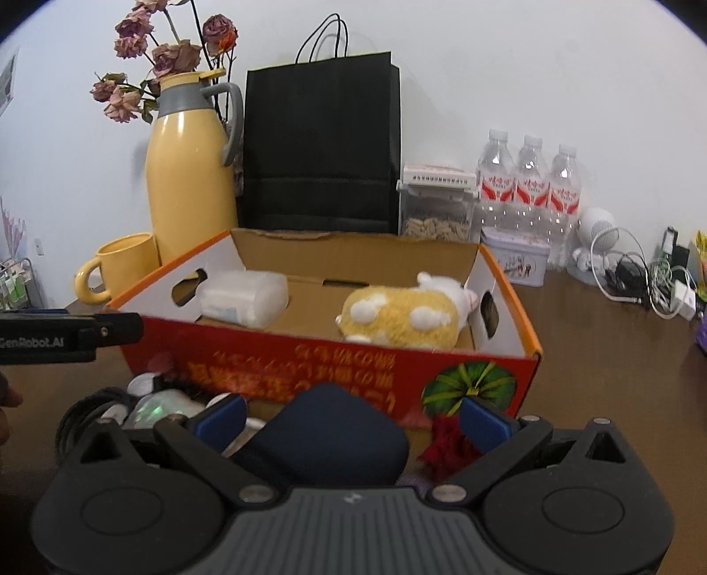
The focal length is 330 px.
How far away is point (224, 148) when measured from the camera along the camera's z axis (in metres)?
0.38

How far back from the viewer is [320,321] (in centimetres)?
33.6

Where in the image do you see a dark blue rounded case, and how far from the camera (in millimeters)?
(323, 436), 158 millimeters

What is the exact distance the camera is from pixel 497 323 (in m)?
0.25

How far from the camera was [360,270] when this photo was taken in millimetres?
401

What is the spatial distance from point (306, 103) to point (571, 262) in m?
0.52

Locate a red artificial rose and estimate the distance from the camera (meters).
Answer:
(444, 442), 0.174 meters

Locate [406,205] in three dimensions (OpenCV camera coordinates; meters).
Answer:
(0.076, -0.161, 0.447)

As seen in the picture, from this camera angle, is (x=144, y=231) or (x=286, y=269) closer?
(x=286, y=269)

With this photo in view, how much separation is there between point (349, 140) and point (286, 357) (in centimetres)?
36.9

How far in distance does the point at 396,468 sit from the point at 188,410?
0.11 m

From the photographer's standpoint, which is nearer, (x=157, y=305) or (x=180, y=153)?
(x=157, y=305)

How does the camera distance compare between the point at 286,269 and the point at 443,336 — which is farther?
the point at 286,269

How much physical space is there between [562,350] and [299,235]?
332 millimetres

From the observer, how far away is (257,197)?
0.51 meters

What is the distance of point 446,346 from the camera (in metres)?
0.25

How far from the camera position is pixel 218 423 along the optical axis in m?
0.10

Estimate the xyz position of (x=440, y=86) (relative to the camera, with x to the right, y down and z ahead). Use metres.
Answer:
(0.148, -0.394, 0.443)

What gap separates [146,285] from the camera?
264 mm
